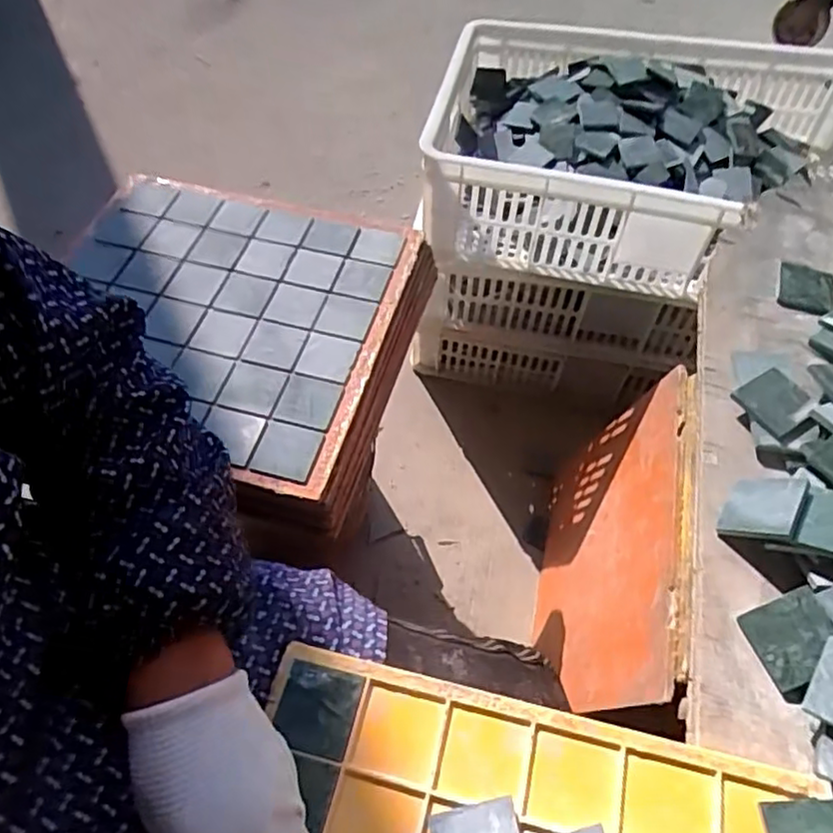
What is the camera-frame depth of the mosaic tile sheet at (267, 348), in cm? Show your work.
Opposite edges: (70, 254), (370, 372)
Real size across the view ≈ 31.2 cm
Size in pixels = √((370 - 70)² + (372 - 254)²) = 322 px
Focal length ≈ 650 px
Depth = focal length × real size / size in pixels = 650 × 31.2 / 322 = 63.0 cm
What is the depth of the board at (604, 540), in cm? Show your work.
Opposite edges: (671, 370), (660, 705)
Real size across the view ≈ 42.1 cm
Size in pixels = √((671 - 660)² + (705 - 370)²) = 335 px
Depth = focal length × real size / size in pixels = 650 × 42.1 / 335 = 81.7 cm
